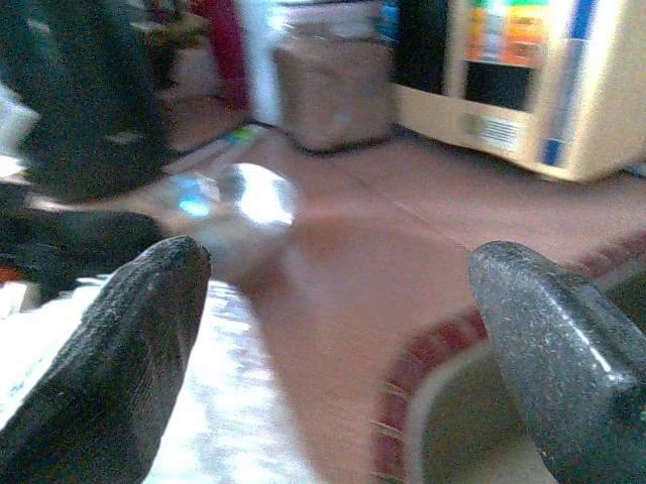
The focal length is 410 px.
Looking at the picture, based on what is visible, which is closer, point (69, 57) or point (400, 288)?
point (400, 288)

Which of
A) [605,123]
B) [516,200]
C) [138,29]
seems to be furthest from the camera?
[138,29]

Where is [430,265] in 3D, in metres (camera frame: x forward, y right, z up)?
(0.261, 0.072, -0.020)

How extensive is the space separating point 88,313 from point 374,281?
7.87 inches

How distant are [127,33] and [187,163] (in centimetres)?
13.6

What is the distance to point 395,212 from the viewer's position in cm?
32.5

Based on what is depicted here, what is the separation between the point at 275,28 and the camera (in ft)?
1.39

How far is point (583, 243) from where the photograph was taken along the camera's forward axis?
267 mm

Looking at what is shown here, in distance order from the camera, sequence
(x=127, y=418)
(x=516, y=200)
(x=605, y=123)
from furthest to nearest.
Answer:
(x=516, y=200)
(x=605, y=123)
(x=127, y=418)

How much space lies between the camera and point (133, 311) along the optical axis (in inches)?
2.51

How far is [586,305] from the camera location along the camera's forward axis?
0.07 metres

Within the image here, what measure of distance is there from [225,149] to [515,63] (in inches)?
12.53

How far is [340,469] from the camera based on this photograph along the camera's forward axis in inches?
6.14

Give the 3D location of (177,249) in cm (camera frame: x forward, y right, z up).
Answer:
(8.4, -3.0, -0.3)

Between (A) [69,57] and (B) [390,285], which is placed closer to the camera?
(B) [390,285]

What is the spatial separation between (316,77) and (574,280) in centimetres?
36.3

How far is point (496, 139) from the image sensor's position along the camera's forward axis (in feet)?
1.11

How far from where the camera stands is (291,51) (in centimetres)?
39.8

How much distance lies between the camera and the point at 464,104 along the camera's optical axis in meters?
0.35

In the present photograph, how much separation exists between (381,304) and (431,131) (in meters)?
0.23

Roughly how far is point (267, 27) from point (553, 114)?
0.33 metres

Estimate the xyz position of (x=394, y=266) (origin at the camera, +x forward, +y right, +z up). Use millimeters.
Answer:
(263, 48, -20)

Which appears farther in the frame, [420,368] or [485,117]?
[485,117]
